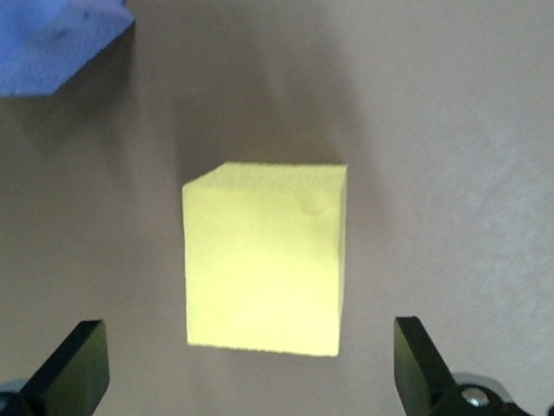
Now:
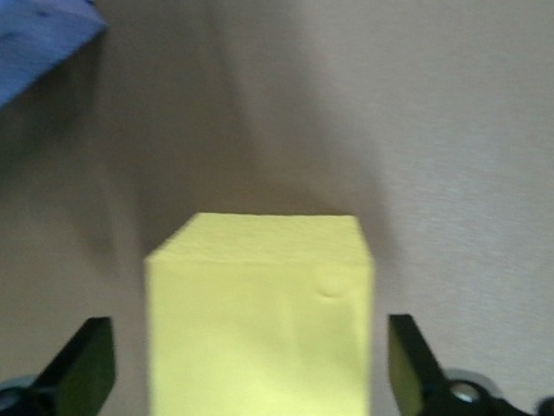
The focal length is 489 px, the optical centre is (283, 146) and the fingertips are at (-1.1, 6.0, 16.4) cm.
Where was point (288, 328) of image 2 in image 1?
[281, 236]
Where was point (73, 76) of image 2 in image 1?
[113, 60]
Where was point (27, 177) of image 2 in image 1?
[83, 137]
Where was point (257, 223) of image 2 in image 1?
[266, 167]
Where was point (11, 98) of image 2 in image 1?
[67, 79]
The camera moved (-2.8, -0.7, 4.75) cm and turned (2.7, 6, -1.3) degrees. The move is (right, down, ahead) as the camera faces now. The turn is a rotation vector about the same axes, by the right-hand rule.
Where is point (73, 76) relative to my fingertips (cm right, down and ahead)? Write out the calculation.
In image 1: (113, 60)
Lens distortion: small
Without the rotation = (113, 60) rotated by (-2.7, -6, 1.3) degrees = (57, 76)
Shift in x = 57 - 73 = -16 px
Pixels from centre = 57 - 283 = -226 px
Depth = (focal length * move right - pixels from centre * move ahead) / shift = (489 * (-2.8) - (-226) * 4.75) / (-16) = (-1369.2 - (-1073.5)) / (-16) = -295.7 / (-16) = 18.5 cm
Right of the camera = (x - centre x) * depth / focal length = (73 - 283) * 18.5 / 489 = -7.9 cm
Down from the camera = (y - centre y) * depth / focal length = (76 - 146) * 18.5 / 489 = -2.6 cm
Offset = (right, down, depth) - fingertips = (-7.9, -2.6, 18.5) - (-1.1, 6.0, 16.4) = (-6.8, -8.6, 2.1) cm
Between the fingers? no
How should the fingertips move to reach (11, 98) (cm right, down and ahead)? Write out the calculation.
In image 1: (67, 79)
Lens distortion: small
Without the rotation = (67, 79) rotated by (-2.7, -6, 1.3) degrees = (6, 94)
Shift in x = 6 - 11 = -5 px, too small to triangulate
Estimated depth ~ 18.7 cm
Right of the camera = (x - centre x) * depth / focal length = (11 - 283) * 18.7 / 489 = -10.4 cm
Down from the camera = (y - centre y) * depth / focal length = (98 - 146) * 18.7 / 489 = -1.8 cm
Offset = (right, down, depth) - fingertips = (-10.4, -1.8, 18.7) - (-1.1, 6.0, 16.4) = (-9.3, -7.8, 2.3) cm
Between the fingers? no
